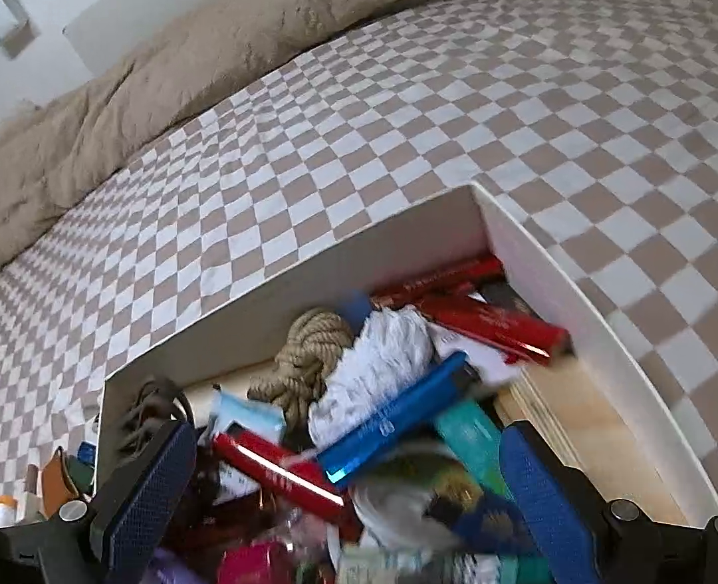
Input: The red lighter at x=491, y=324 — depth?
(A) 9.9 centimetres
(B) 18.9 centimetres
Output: B
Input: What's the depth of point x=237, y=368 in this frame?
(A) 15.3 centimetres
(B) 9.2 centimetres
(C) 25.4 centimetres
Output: C
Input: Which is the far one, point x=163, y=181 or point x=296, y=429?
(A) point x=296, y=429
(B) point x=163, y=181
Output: B
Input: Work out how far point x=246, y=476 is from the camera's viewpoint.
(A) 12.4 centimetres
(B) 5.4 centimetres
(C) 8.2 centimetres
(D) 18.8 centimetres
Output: D
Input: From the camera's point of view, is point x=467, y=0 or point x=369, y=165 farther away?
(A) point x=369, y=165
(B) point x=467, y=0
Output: B
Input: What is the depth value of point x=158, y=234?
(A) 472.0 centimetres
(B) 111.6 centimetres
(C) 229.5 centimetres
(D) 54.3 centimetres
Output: D
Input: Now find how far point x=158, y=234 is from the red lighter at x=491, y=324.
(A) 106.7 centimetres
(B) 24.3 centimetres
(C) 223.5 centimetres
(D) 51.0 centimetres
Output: D
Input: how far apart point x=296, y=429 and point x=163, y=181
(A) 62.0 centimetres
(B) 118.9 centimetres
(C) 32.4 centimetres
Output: A
